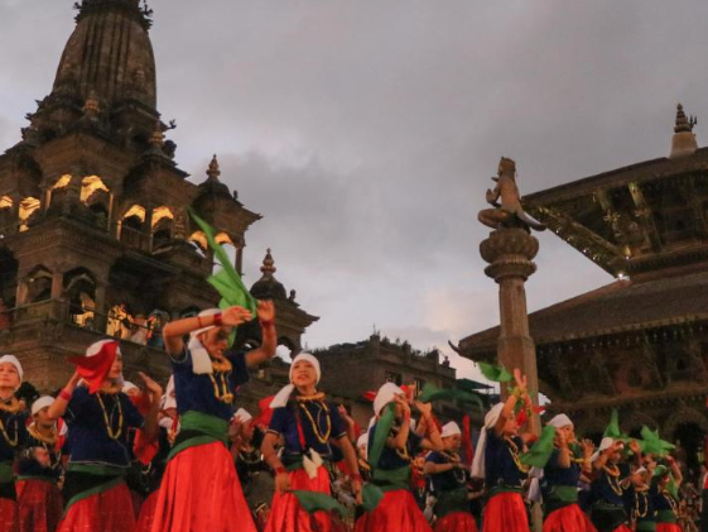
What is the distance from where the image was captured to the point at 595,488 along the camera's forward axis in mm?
9901

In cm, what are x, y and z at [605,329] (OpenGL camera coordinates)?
(537, -135, -1812)

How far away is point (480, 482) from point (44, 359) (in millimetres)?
16789

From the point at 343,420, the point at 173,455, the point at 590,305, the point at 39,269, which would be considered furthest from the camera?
the point at 39,269

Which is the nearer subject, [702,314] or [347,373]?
[702,314]

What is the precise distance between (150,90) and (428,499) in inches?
1099

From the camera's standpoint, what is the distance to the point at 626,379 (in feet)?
62.9

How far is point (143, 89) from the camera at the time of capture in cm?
3336

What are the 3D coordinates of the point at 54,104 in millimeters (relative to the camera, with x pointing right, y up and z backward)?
(-10927, 5900, -31293)

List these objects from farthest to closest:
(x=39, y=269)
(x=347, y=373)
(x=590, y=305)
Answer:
(x=347, y=373) > (x=39, y=269) > (x=590, y=305)

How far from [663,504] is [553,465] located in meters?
3.07

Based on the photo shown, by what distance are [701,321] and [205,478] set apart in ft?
46.7

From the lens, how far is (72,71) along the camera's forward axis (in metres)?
32.9

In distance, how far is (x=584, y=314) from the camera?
1942cm

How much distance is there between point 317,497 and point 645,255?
55.5ft

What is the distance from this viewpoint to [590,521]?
9130 millimetres

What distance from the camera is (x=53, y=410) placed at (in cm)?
620

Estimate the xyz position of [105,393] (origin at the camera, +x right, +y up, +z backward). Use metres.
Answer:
(-1.87, -0.96, -6.42)

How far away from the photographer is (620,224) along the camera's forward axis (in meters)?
21.5

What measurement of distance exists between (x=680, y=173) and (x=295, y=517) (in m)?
16.4

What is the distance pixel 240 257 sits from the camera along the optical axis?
3284cm

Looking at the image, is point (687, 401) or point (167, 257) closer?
point (687, 401)

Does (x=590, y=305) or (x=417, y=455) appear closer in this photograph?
(x=417, y=455)
